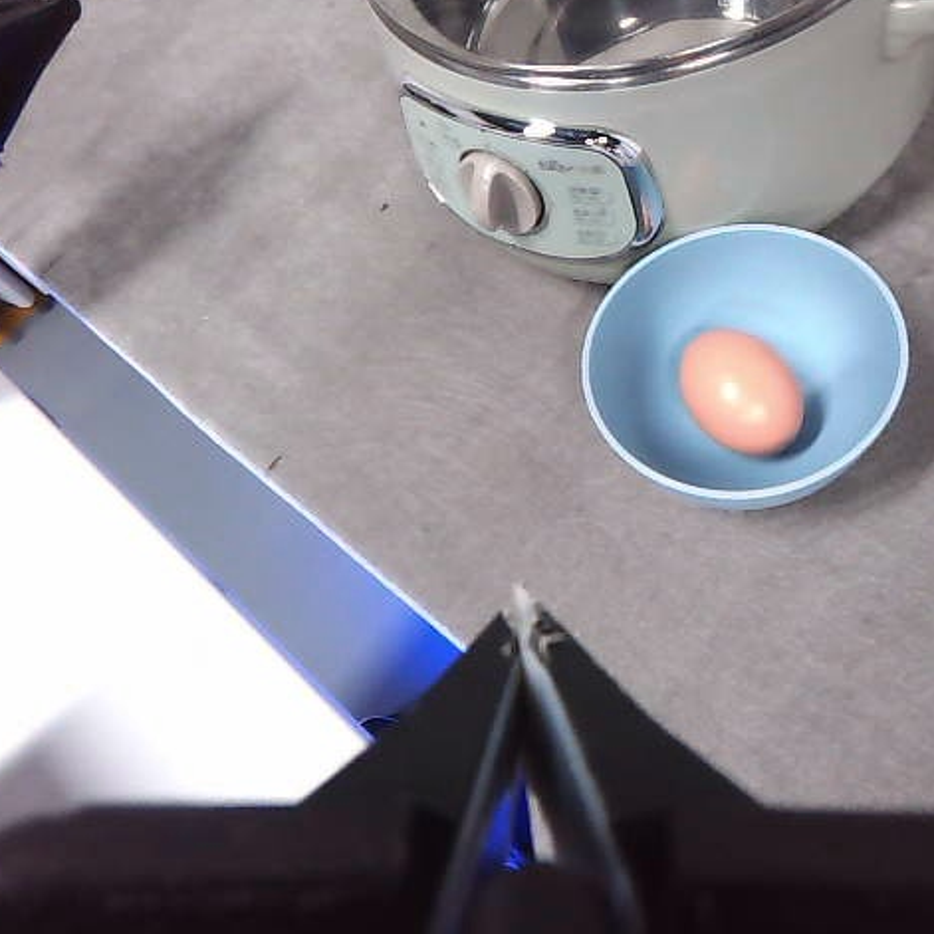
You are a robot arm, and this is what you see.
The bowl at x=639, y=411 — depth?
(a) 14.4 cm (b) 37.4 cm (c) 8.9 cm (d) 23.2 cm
(b)
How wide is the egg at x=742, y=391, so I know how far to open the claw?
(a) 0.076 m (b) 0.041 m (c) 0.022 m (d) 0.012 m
(b)
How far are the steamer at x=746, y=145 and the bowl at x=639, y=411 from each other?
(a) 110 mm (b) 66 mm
(a)
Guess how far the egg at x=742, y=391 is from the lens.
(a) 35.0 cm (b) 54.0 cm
(a)
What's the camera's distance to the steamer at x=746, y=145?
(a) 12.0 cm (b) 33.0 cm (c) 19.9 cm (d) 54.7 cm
(b)
